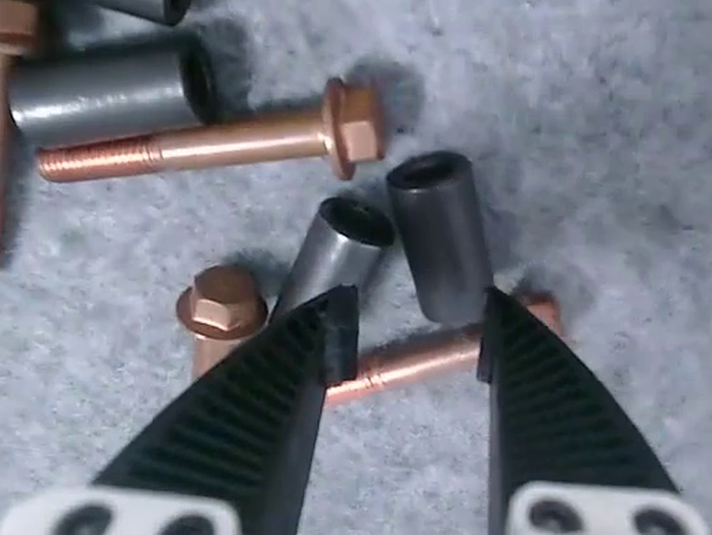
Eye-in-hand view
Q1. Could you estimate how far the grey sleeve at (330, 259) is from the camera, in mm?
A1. 135mm

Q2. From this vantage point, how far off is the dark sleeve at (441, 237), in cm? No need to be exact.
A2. 13cm

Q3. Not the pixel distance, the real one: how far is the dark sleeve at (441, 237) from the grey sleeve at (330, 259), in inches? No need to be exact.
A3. 1in

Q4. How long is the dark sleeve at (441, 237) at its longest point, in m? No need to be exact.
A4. 0.04m

